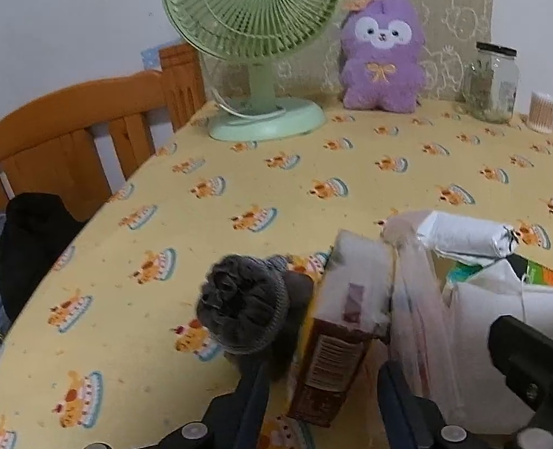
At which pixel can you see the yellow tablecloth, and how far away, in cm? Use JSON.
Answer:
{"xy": [228, 202], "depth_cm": 30.9}

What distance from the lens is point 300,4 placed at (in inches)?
13.15

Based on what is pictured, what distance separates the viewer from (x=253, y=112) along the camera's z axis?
474mm

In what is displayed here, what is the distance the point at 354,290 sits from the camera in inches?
3.96

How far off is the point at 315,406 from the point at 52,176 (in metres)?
0.918

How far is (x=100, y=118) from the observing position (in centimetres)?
67.1

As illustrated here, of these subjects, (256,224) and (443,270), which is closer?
(443,270)

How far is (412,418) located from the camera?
70mm

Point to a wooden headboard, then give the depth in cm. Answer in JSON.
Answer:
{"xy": [67, 142], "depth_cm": 70.9}

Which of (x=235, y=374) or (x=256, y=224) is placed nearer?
(x=235, y=374)

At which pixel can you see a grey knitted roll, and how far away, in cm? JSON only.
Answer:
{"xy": [242, 308], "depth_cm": 13.5}

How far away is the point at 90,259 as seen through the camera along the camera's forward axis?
265 millimetres

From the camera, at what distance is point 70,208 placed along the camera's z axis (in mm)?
813

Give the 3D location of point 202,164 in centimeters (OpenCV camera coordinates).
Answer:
(-8.8, -7.3, 39.6)

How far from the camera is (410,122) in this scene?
0.469 m

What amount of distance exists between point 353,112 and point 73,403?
0.525 meters

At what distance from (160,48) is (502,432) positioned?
2.443 feet

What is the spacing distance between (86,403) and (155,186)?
253 mm

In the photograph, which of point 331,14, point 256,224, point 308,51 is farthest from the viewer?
point 308,51

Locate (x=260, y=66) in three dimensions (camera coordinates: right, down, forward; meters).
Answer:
(-0.027, -0.222, 0.443)
